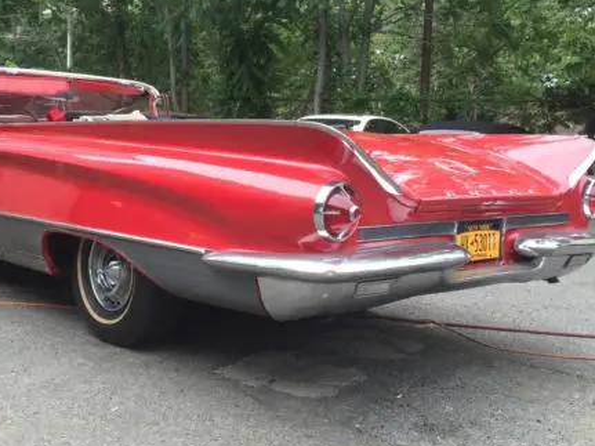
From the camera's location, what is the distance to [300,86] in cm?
1820

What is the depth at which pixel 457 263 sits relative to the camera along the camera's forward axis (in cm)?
329

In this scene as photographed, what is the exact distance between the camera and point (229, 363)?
3.88m

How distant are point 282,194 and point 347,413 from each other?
3.28ft

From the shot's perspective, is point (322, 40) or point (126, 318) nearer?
point (126, 318)

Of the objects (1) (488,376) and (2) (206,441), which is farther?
(1) (488,376)

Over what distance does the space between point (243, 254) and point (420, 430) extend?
102 centimetres

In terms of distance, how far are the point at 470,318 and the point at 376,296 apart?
2.16 metres

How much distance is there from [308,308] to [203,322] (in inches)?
63.9

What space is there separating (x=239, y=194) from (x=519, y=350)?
2165 mm

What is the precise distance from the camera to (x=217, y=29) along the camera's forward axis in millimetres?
15206

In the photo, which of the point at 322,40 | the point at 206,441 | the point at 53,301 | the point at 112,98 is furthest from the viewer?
the point at 322,40

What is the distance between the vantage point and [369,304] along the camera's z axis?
3.23 m

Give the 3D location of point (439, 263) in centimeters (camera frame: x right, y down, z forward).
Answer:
(58, 16, 322)

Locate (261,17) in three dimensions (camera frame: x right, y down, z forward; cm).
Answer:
(-72, -415, 1530)

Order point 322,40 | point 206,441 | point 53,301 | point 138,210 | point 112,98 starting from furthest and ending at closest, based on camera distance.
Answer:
1. point 322,40
2. point 112,98
3. point 53,301
4. point 138,210
5. point 206,441

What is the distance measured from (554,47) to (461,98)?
2.39 meters

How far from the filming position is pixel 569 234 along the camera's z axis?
4034mm

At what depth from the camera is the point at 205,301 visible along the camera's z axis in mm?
3401

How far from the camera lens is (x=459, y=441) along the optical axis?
314 centimetres

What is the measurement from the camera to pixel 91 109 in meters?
5.74

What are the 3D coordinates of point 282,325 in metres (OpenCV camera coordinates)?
(-0.09, 0.61, 4.62)

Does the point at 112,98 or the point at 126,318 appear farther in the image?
the point at 112,98
